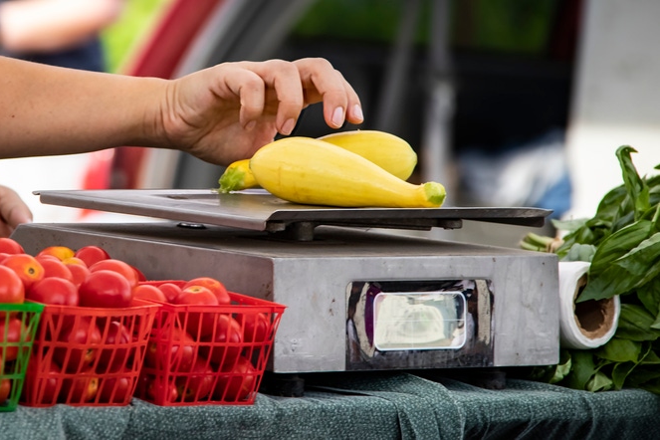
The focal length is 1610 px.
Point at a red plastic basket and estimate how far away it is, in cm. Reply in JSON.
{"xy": [209, 352], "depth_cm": 117.9}
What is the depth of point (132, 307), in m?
1.16
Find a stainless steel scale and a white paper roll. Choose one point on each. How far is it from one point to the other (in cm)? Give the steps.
Stainless steel scale: pixel (338, 274), depth ≈ 125.4 cm
White paper roll: pixel (585, 313), depth ≈ 144.2 cm
Offset in the image plane ≈ 23.6 cm
Depth offset = 144.2 - 125.4 = 18.8 cm
Distance = sqrt(offset in the image plane^2 + depth offset^2) = sqrt(23.6^2 + 18.8^2) = 30.2 cm
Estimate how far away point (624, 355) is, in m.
1.39
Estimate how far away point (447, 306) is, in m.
1.29
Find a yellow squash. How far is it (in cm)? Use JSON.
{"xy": [334, 177], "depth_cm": 132.6}
